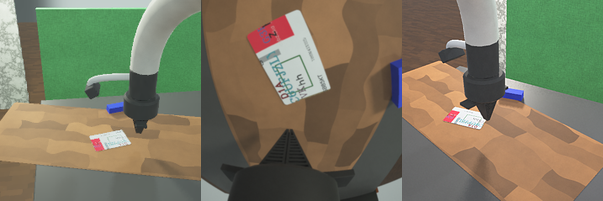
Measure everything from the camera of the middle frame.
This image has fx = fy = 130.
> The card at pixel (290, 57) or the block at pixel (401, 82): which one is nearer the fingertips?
The card.
